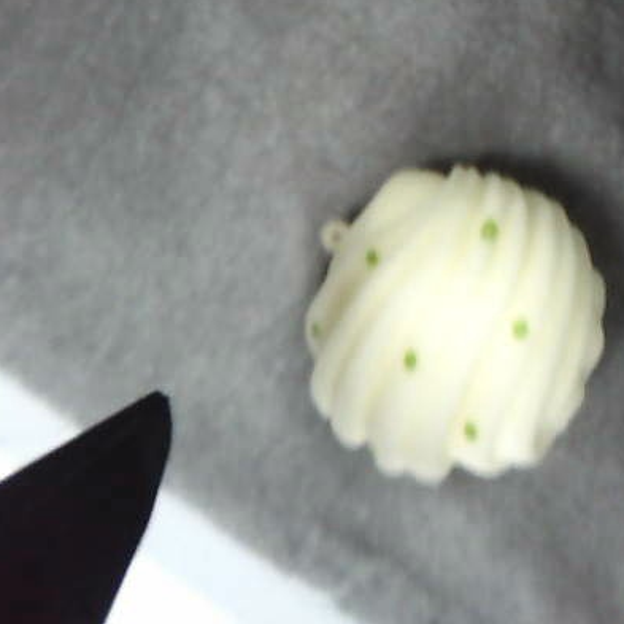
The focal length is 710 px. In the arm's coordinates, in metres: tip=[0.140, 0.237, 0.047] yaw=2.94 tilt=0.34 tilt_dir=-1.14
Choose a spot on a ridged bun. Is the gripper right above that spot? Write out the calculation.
Ridged bun: pixel (458, 324)
Spot straight below the gripper: (410, 411)
Error right in the image ~ 0.008 m
Error up in the image ~ 0.016 m
Image right, in the arm's axes = (cos(yaw), sin(yaw)) = (cos(2.94), sin(2.94)) = (-0.980, 0.200)
Image up, in the arm's axes = (-sin(yaw), cos(yaw)) = (-0.200, -0.980)
Move = error right * image right + error up * image up = 0.008 * (-0.980, 0.200) + 0.016 * (-0.200, -0.980) = (-0.011, -0.014) m
New position = tip + move = (0.140, 0.237) + (-0.011, -0.014) = (0.129, 0.223) m
Distance to move = sqrt((-0.011)**2 + (-0.014)**2) = 0.018 m
Lined up (within 0.02 m)? 0.018 < 0.02, so yes
